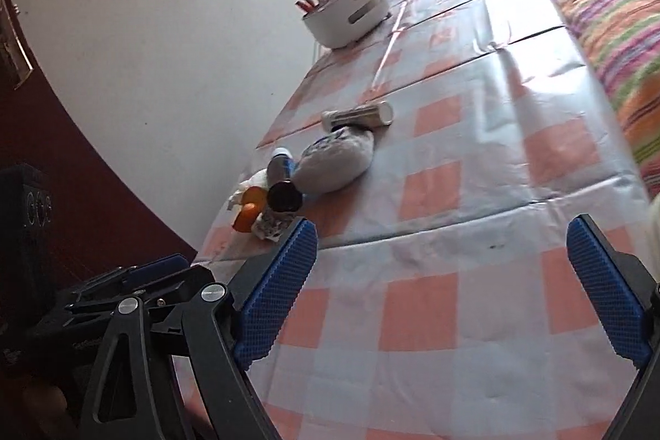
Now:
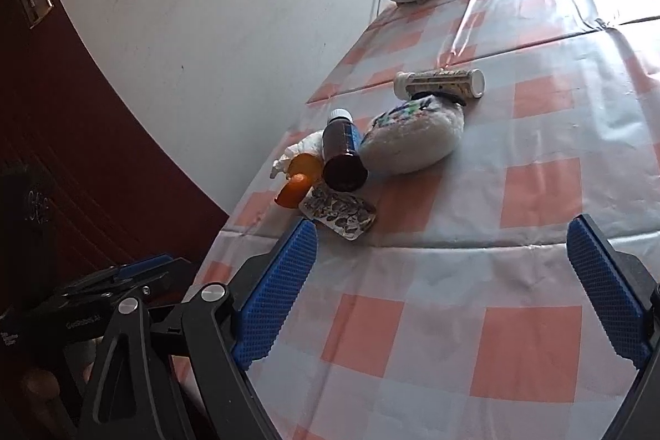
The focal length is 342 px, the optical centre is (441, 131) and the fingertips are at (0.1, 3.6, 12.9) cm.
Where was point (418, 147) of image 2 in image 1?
[336, 168]
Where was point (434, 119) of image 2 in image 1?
[345, 144]
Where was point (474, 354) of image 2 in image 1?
[380, 319]
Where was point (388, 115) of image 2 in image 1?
[312, 146]
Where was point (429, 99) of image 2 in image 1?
[343, 129]
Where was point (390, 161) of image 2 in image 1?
[316, 183]
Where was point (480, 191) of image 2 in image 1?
[385, 197]
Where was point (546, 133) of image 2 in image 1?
[437, 145]
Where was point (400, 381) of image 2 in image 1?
[329, 349]
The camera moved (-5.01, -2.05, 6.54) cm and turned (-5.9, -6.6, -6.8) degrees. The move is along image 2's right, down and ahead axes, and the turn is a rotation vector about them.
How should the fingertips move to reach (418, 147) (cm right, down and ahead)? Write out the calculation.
Match in image 1: (336, 168)
Lens distortion: too large to triangulate
Depth by eye: about 27.1 cm
Right of the camera = (x - centre x) * depth / focal length = (418 - 441) * 27.1 / 342 = -1.8 cm
Down from the camera = (y - centre y) * depth / focal length = (147 - 131) * 27.1 / 342 = 1.3 cm
From the fingertips = (right, down, depth) - fingertips = (-1.8, 1.3, 27.1) - (0.1, 3.6, 12.9) = (-1.9, -2.3, 14.2) cm
Would the fingertips close on that exact spot? no
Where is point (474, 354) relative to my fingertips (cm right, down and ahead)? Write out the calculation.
Match in image 1: (380, 319)
Lens distortion: too large to triangulate
Depth by eye: about 16.0 cm
Right of the camera: about 1.9 cm
Down from the camera: about 12.4 cm
From the fingertips = (right, down, depth) - fingertips = (1.9, 12.4, 16.0) - (0.1, 3.6, 12.9) = (1.8, 8.8, 3.1) cm
Would the fingertips close on that exact spot? no
